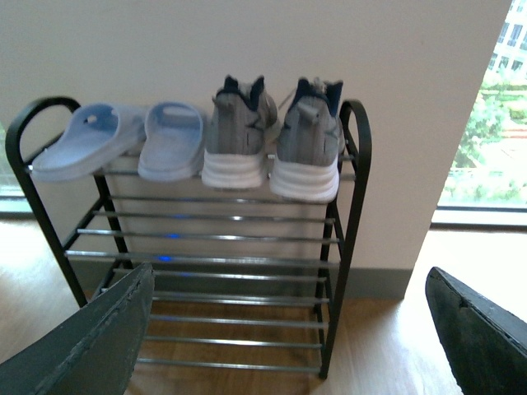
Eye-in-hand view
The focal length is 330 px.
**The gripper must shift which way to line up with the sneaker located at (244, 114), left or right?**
left

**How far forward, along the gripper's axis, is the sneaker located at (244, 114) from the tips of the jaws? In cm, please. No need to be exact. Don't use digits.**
thirty centimetres

